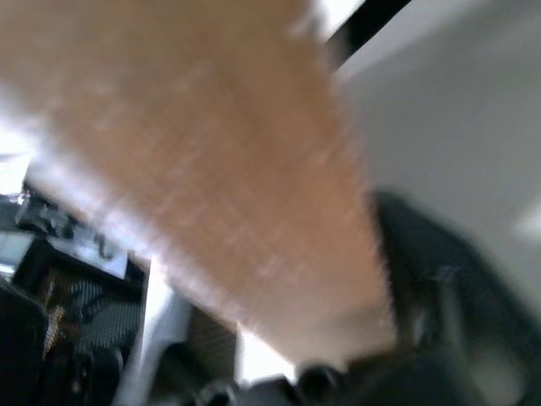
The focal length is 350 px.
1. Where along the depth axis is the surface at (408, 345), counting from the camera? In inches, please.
2.6
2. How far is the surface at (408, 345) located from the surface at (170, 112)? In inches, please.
2.3
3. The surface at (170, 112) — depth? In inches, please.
1.9
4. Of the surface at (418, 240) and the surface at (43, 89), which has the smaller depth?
surface at (43, 89)
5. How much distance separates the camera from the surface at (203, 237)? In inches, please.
2.6
